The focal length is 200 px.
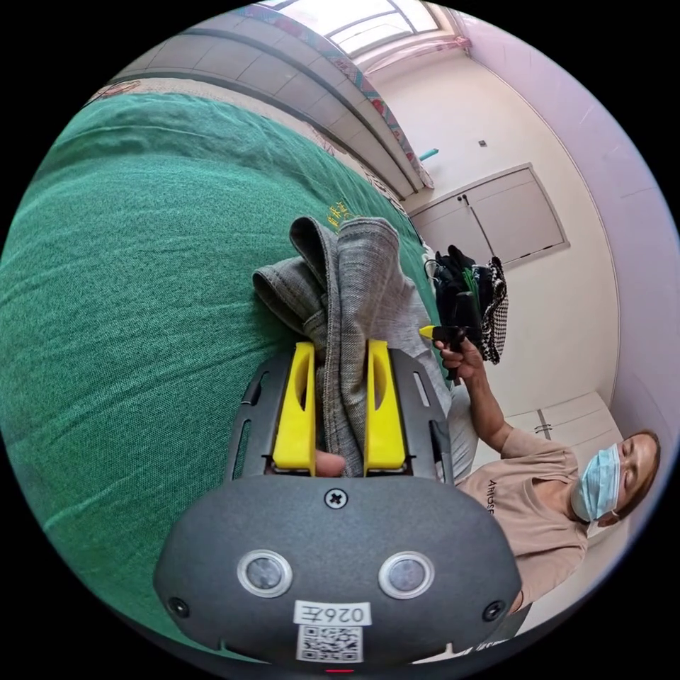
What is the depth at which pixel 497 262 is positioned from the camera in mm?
757

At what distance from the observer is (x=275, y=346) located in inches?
7.09

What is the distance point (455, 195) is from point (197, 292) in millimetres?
3310

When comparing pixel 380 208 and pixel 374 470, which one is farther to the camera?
pixel 380 208

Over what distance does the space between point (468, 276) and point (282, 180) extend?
0.91 meters

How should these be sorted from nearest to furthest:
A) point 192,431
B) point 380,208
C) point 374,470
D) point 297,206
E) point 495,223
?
1. point 374,470
2. point 192,431
3. point 297,206
4. point 380,208
5. point 495,223

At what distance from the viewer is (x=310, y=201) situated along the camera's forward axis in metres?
0.32

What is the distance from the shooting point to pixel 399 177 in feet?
6.16

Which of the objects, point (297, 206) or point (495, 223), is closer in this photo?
point (297, 206)

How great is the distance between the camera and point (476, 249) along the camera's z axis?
2190 mm

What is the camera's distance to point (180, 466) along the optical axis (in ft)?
0.30

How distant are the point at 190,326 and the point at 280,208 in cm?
22.2

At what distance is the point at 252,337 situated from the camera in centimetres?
16.6

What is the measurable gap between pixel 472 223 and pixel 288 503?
10.596 feet

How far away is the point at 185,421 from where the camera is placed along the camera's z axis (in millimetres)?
107

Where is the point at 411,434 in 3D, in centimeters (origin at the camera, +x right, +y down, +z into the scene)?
(2.7, 3.4, 7.1)

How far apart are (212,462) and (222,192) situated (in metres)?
0.28

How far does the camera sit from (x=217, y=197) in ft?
0.55

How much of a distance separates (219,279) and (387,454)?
0.603 feet

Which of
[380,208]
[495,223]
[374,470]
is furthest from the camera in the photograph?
[495,223]

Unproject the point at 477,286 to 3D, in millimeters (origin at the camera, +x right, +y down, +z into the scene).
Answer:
(670, -293, 824)

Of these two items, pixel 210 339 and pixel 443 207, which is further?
pixel 443 207

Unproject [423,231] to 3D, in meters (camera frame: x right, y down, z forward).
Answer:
(1.208, -1.682, 2.504)
